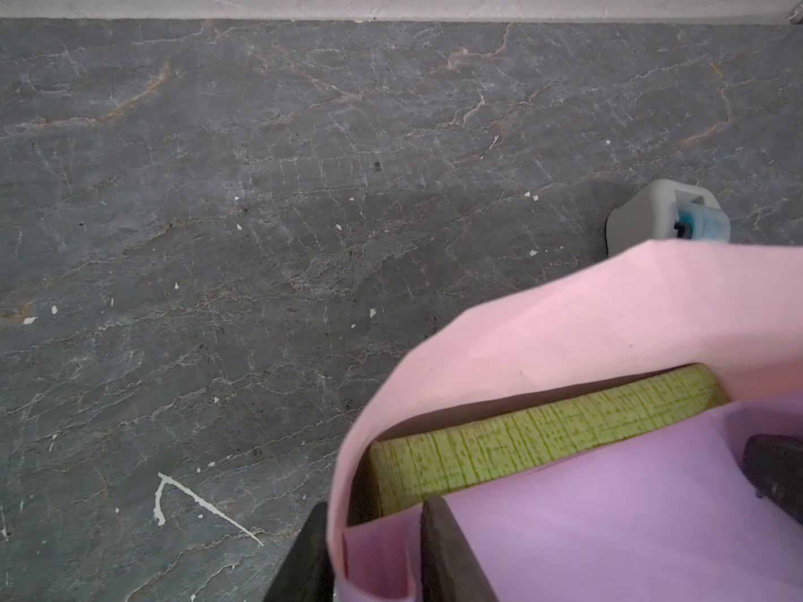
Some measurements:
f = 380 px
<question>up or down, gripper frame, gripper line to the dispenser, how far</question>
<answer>2.2 cm up.</answer>
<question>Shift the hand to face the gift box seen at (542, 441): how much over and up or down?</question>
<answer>5.1 cm right, then 0.2 cm up.</answer>
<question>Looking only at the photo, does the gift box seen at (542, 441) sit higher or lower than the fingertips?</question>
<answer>Higher.</answer>
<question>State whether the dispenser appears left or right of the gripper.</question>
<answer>Right.</answer>
